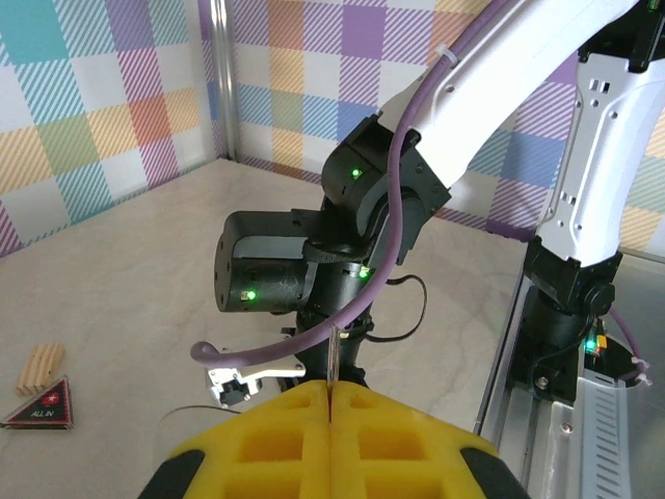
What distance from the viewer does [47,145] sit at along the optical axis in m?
0.669

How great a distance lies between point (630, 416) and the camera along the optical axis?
1.409 ft

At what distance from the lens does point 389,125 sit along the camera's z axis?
0.268 meters

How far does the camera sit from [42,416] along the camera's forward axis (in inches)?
15.66

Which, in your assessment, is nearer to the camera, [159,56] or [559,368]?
[559,368]

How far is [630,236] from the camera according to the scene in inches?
27.38

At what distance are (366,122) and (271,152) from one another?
77.0 centimetres

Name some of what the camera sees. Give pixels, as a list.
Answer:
- thin metal strip (333, 359)

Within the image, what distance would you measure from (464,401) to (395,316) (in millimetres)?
145

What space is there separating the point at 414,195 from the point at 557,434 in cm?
32.0

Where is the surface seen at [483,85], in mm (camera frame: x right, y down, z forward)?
(97, -102, 249)

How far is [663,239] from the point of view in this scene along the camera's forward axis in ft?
2.211

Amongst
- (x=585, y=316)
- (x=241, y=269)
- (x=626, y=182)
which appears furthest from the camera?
(x=585, y=316)

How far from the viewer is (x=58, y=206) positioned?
71.4 centimetres

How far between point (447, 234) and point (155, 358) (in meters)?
0.513

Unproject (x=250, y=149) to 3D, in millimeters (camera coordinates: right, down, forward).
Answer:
(-193, -259, 1041)

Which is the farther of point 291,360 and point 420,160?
point 291,360

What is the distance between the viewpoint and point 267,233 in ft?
0.888
